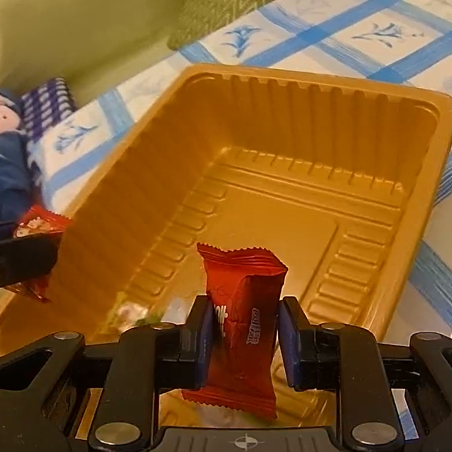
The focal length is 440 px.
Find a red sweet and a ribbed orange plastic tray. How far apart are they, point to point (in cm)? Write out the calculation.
Red sweet: at (245, 279), depth ~ 13.5 cm
Ribbed orange plastic tray: at (322, 171), depth ~ 32.0 cm
Gap across the image ~ 7.4 cm
Depth gap = 32.0 - 13.5 = 18.5 cm
Total distance = sqrt(gap across the image**2 + depth gap**2) = sqrt(7.4**2 + 18.5**2) = 19.9 cm
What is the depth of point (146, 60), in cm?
117.8
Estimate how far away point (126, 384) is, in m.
0.071
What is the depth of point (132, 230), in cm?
30.5
